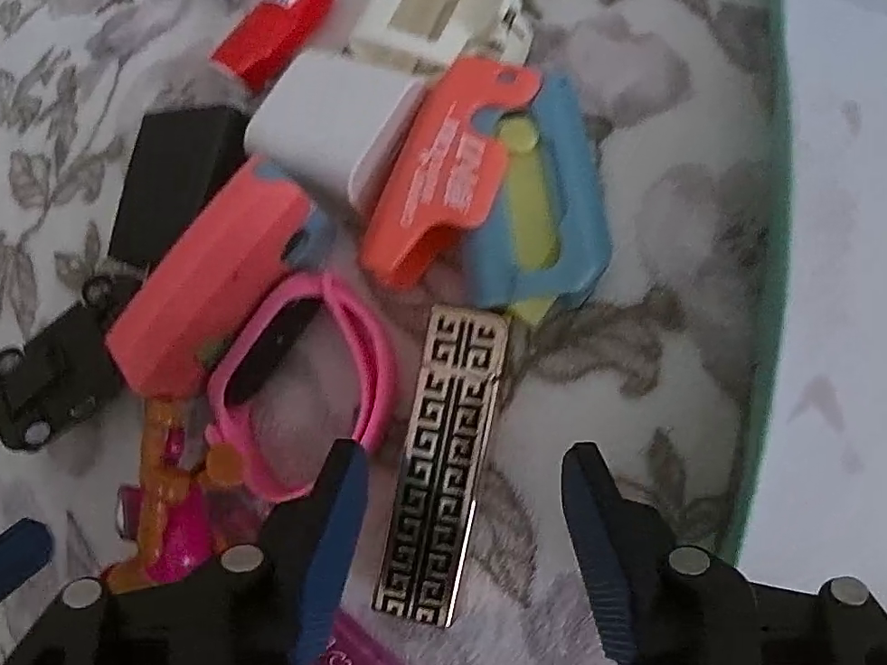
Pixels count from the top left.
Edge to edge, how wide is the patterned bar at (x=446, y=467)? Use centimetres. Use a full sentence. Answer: A grasp on the patterned bar at (x=446, y=467) requires a jaw opening of about 1.9 centimetres.
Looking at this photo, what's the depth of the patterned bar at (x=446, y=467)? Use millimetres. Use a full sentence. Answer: Seen from the camera, the patterned bar at (x=446, y=467) lies at a depth of 130 millimetres.
